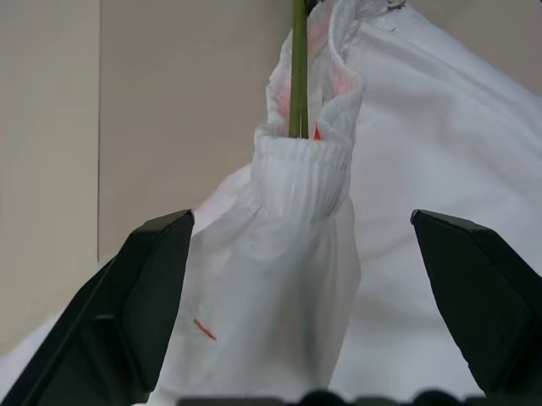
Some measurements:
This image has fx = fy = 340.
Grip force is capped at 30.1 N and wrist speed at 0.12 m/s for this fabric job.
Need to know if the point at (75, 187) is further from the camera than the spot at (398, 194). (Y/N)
Y
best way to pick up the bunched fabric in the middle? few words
Pinch the elastic band gently
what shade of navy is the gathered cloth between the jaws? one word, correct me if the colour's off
White
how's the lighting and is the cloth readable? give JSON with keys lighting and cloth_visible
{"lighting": "dim, soft", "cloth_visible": true}
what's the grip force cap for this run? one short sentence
Grip force is capped at 30.1 N.
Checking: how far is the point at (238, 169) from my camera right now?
25.2 cm
